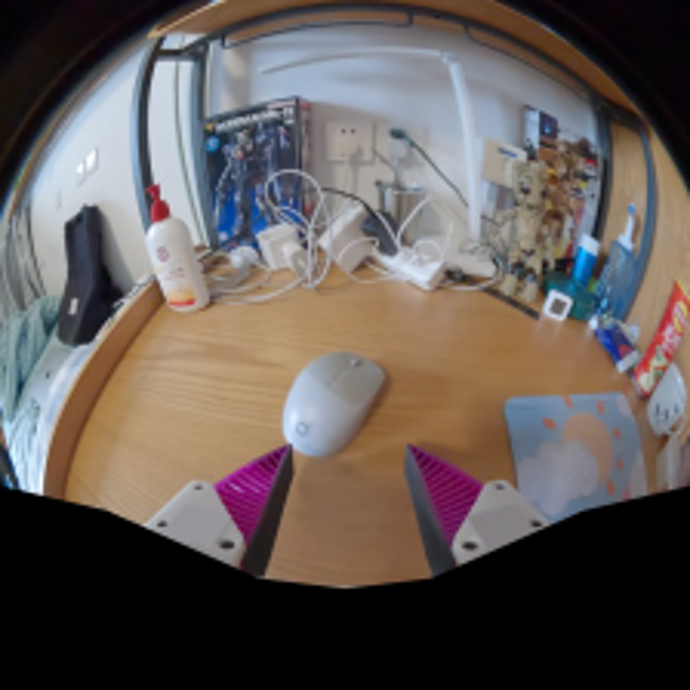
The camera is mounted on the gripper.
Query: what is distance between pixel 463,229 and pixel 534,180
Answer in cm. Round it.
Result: 21 cm
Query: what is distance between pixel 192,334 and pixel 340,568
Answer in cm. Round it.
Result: 33 cm
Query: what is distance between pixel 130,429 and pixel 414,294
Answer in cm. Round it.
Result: 41 cm
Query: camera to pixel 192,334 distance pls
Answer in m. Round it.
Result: 0.33 m
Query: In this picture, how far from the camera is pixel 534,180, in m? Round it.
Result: 0.28 m
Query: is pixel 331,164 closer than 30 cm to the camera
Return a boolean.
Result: false
